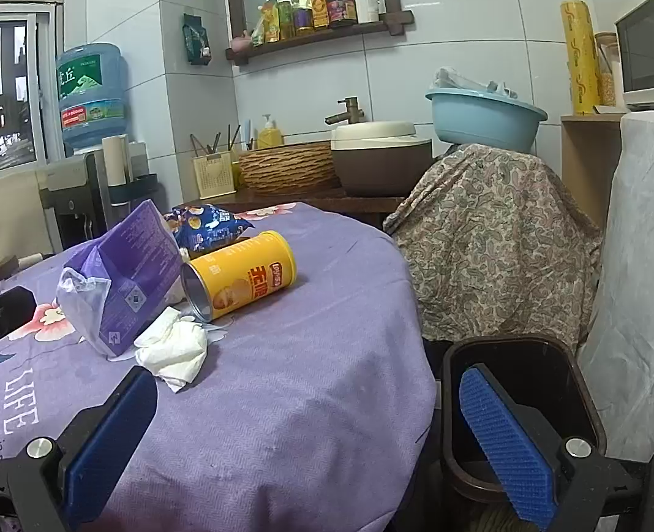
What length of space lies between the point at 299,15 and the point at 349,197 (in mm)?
790

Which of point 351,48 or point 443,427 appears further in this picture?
point 351,48

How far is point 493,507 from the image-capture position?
0.343 metres

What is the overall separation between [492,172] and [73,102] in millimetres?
1340

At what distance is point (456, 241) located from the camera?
879mm

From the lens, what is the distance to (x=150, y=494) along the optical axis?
0.587 feet

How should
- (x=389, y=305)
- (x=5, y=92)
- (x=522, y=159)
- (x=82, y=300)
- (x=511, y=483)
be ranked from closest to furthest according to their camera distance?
1. (x=511, y=483)
2. (x=82, y=300)
3. (x=389, y=305)
4. (x=522, y=159)
5. (x=5, y=92)

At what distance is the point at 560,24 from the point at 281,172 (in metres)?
1.105

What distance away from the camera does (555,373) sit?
508 mm

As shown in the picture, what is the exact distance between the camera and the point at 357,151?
89.0 centimetres

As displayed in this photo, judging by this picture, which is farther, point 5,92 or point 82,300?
point 5,92

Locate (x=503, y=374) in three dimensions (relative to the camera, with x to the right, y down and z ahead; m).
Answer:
(0.301, 0.183, 0.573)

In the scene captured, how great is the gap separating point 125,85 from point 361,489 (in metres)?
1.498

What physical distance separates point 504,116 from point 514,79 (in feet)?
1.404

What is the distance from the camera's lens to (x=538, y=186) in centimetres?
77.4

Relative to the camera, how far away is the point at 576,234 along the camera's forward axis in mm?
799

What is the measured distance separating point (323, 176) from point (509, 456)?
1050 mm

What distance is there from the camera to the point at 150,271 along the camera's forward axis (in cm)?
36.9

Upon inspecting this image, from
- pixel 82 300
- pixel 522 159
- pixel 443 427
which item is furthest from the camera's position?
pixel 522 159

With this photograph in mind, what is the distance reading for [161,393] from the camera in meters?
0.266

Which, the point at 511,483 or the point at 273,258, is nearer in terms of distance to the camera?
the point at 511,483

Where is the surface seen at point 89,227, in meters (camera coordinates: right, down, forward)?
(-0.837, -0.136, 1.132)

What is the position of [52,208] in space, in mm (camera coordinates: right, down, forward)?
(-1062, -221, 1169)
